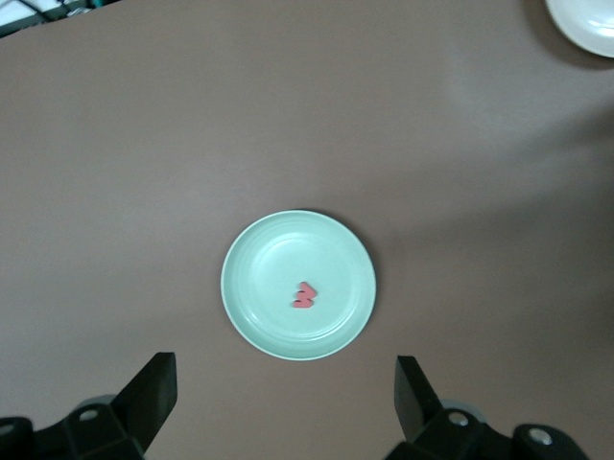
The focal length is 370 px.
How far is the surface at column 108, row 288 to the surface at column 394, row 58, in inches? 19.6 in.
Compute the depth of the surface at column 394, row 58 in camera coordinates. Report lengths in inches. 18.1 in.
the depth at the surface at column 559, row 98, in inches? 17.8 in.
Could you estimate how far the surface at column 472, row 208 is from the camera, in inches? 18.7 in.
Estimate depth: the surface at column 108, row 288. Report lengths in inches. 20.8 in.
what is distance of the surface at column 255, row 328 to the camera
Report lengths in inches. 19.9 in.
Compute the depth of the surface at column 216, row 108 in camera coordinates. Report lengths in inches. 19.1 in.
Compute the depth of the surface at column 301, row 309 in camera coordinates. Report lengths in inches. 19.8 in.
